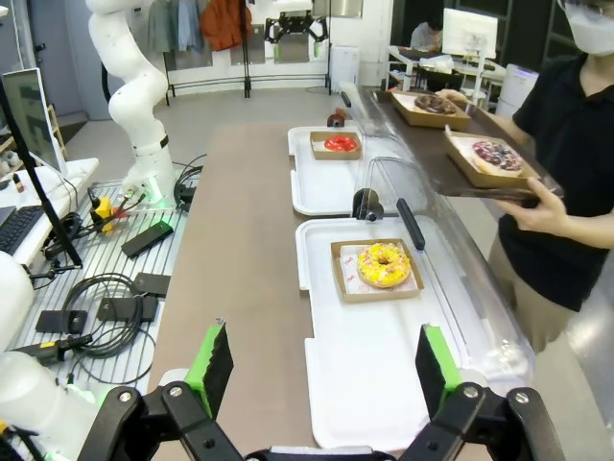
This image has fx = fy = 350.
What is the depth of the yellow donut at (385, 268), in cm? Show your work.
True size ≈ 9.3 cm
Opposite edges: (358, 265), (410, 265)
Apparent size = 410 − 358 = 52 px
Distance = focal length × true size / apparent size = 350 × 9.3 / 52 = 62.6 cm
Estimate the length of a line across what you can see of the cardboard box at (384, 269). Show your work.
True size ≈ 15.2 cm
Opposite edges: (334, 273), (417, 267)
Apparent size = √((417 − 334)² + (273 − 267)²) = 83 px
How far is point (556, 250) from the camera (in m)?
0.57
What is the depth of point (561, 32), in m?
2.78
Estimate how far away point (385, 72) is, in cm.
386.0
